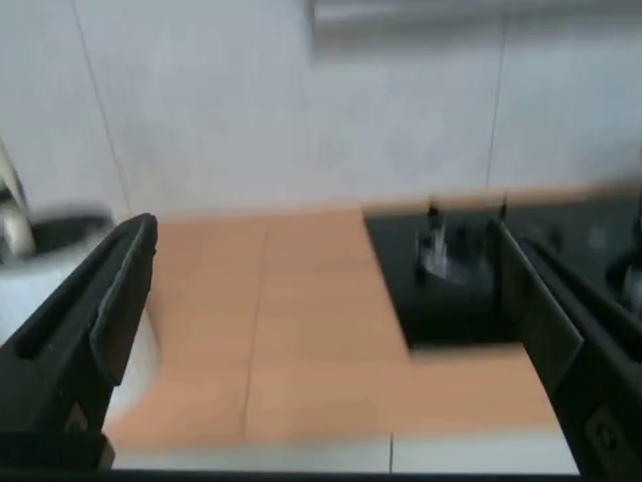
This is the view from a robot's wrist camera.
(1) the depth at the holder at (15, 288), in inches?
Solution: about 13.6 in
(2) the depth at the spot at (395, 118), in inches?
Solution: about 34.6 in
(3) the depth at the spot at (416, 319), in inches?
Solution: about 22.5 in
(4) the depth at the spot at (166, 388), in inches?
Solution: about 18.8 in
